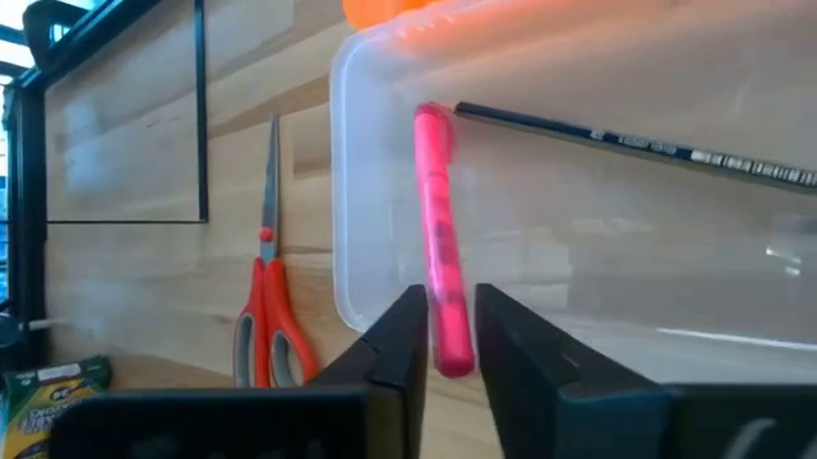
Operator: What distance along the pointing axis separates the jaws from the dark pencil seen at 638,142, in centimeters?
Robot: 6.0
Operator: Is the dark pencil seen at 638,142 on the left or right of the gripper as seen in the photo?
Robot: right
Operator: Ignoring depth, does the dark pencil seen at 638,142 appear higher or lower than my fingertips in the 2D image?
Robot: higher
